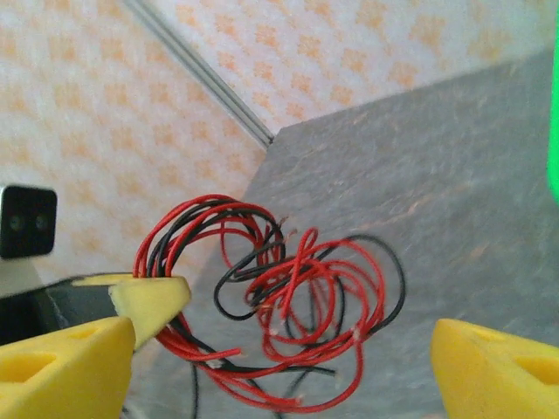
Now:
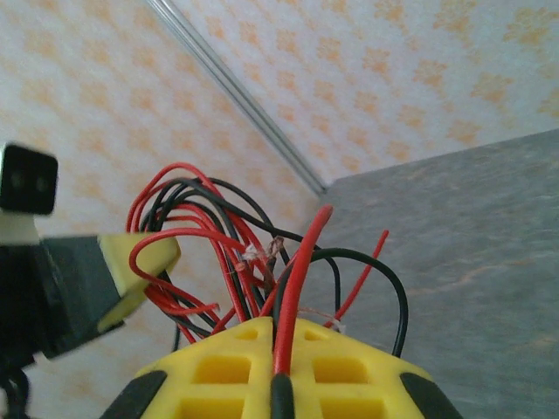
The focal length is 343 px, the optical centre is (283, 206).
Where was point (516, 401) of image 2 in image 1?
[457, 302]
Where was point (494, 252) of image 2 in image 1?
[435, 183]
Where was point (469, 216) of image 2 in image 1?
[411, 154]
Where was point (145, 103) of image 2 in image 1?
[67, 53]
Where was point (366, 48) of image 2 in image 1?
out of view
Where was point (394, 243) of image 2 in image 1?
[345, 185]
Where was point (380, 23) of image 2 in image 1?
out of view
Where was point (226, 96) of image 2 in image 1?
[160, 43]
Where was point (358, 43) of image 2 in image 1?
out of view
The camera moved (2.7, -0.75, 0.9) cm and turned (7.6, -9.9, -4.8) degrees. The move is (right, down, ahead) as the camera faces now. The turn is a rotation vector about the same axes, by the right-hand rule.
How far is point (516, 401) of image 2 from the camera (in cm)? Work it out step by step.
Same point in image 1: (457, 302)
Lens distortion: small
Without the rotation = (457, 302) rotated by (-7.6, 9.9, 4.8) degrees = (540, 388)
Shift in x = 540 − 516 = 24 px
Pixels from centre = 540 − 283 = 257 px
Depth = (focal length × move right − pixels from centre × move ahead) ÷ shift = (343 × 2.7 − 257 × 0.9) ÷ 24 = (926.1 − 231.3) ÷ 24 = 694.8 ÷ 24 = 28.9 cm
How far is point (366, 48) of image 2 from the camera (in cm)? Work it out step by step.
Same point in image 1: out of view, so can't triangulate
Depth ≈ 58.8 cm
